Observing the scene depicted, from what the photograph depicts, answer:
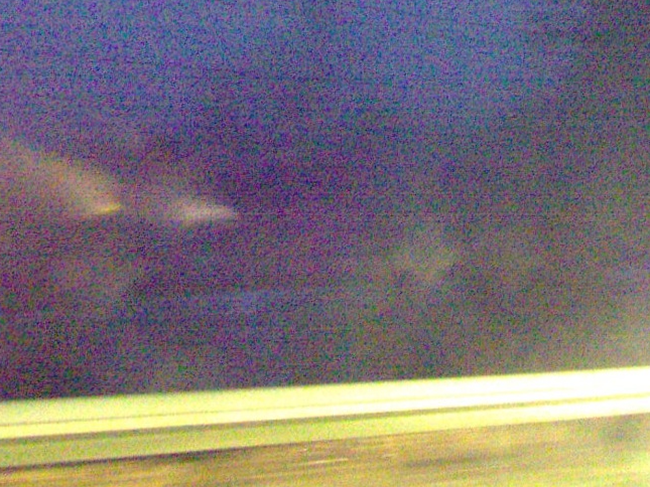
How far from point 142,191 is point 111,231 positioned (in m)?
1.37

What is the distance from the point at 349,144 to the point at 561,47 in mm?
12464

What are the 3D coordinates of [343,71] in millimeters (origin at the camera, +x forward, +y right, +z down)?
(26852, 527, -4364)

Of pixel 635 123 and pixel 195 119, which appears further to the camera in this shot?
pixel 635 123

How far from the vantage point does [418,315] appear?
24.7 meters

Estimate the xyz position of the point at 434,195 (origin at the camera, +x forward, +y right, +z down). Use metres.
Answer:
(24.69, 2.71, -1.13)

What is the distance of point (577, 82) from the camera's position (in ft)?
98.9

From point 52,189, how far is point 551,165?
54.1 ft

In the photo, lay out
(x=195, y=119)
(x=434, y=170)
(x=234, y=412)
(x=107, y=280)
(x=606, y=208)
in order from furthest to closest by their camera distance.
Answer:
1. (x=606, y=208)
2. (x=195, y=119)
3. (x=107, y=280)
4. (x=434, y=170)
5. (x=234, y=412)

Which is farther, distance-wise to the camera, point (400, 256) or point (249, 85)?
point (249, 85)

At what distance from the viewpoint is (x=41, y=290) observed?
28.5 meters

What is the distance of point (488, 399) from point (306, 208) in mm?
20806

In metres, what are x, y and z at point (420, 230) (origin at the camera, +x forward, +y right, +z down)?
(24.69, 2.35, -0.29)

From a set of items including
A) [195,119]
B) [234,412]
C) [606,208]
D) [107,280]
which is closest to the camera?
[234,412]

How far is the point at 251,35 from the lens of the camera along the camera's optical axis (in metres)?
26.3

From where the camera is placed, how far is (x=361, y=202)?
23452mm

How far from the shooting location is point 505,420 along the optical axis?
6.88 m

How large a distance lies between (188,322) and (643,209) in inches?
561

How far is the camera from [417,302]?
24120 millimetres

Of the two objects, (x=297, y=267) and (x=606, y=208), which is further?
(x=606, y=208)

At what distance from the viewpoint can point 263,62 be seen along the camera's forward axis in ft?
84.8

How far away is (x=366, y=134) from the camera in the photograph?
2490cm

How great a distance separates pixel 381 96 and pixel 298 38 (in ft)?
9.00
